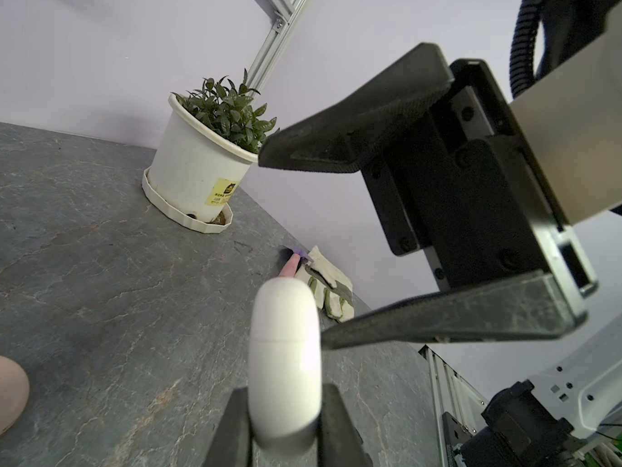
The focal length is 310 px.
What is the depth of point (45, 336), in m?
0.24
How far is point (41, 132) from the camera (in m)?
0.45
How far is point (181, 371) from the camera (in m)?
0.28
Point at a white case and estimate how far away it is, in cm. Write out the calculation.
Pixel: (284, 341)
Edge pixels: (247, 365), (321, 365)
Span in pixels = 321 - 247 = 74 px
True span ≈ 2.0 cm
Distance = focal length · true span / span in pixels = 310 · 2.0 / 74 = 8.4 cm
